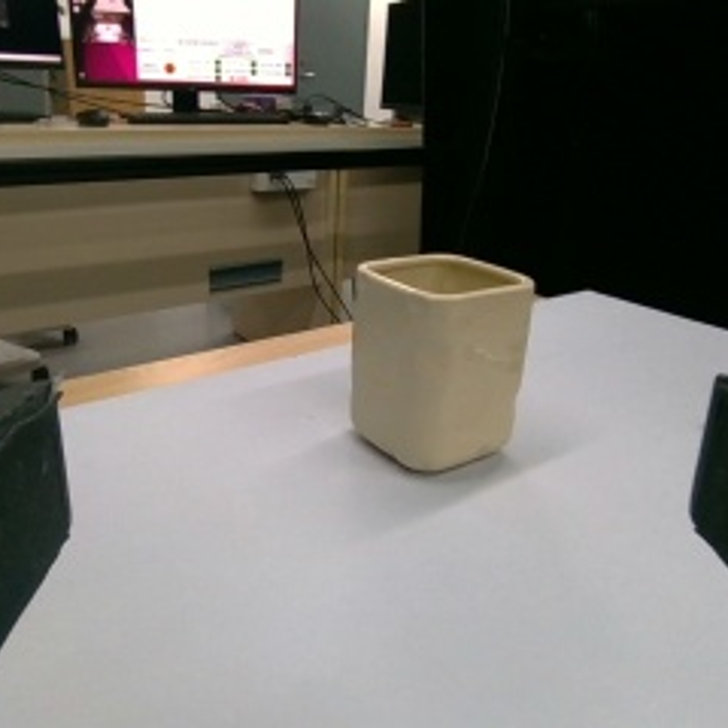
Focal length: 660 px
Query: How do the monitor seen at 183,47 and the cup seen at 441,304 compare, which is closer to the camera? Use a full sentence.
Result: Depth-wise, of the monitor seen at 183,47 and the cup seen at 441,304, the nearer is the cup.
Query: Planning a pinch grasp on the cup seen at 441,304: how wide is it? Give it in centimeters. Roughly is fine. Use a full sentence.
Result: Side to side, the width of the cup seen at 441,304 is about 10 cm.
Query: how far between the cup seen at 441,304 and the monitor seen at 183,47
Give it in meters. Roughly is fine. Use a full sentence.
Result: The actual distance between the cup seen at 441,304 and the monitor seen at 183,47 is close to 1.65 m.
